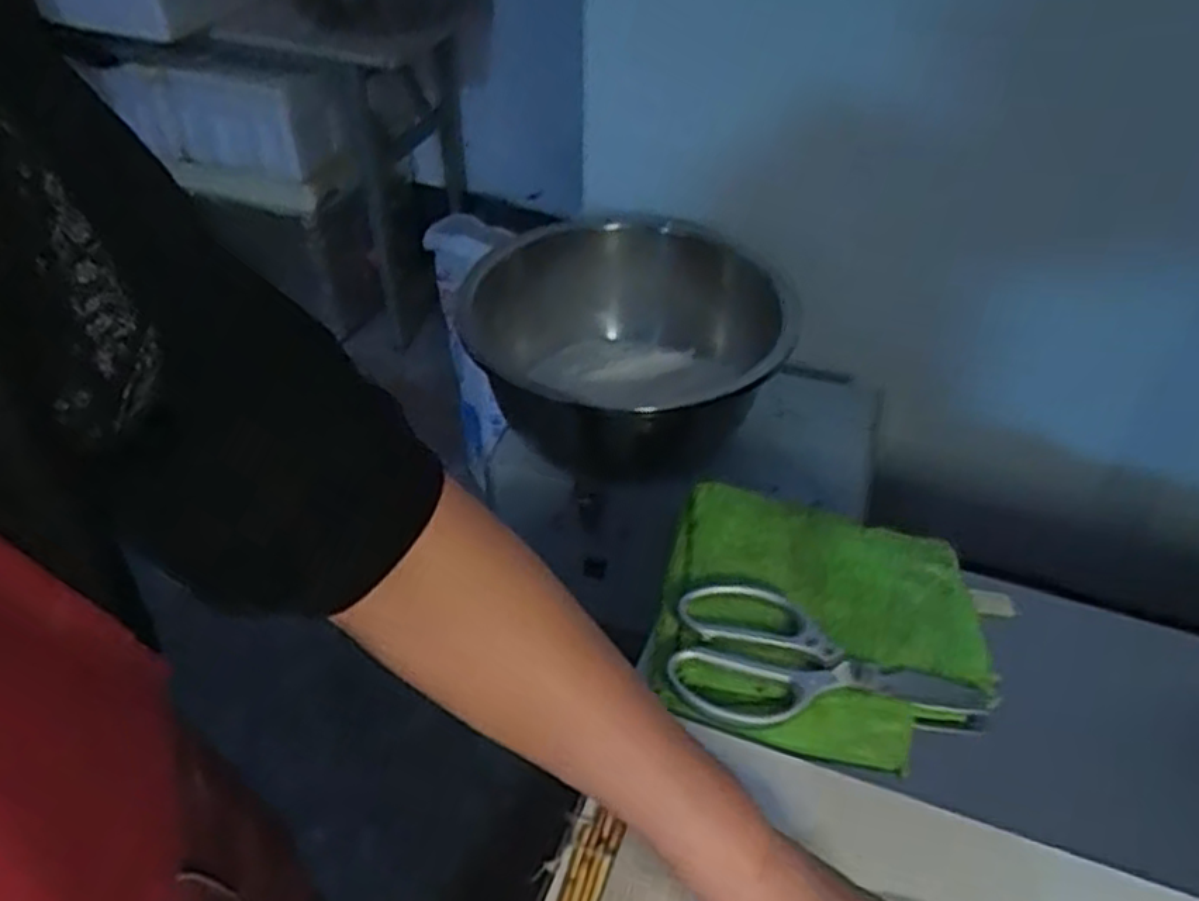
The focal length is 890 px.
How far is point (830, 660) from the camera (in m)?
0.578
